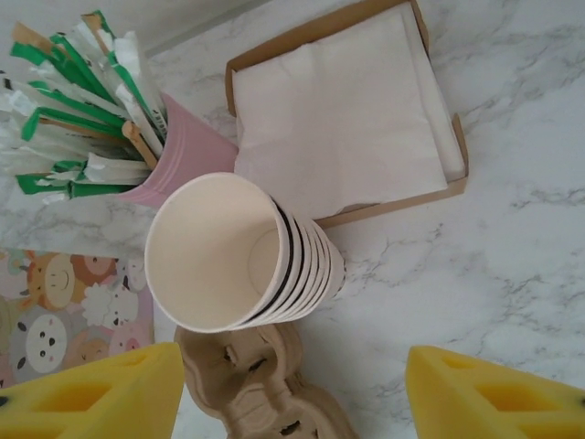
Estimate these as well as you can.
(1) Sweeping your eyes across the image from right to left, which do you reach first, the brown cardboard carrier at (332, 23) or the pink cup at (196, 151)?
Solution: The brown cardboard carrier
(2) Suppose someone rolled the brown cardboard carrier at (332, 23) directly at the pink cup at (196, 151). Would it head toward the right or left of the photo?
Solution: Left
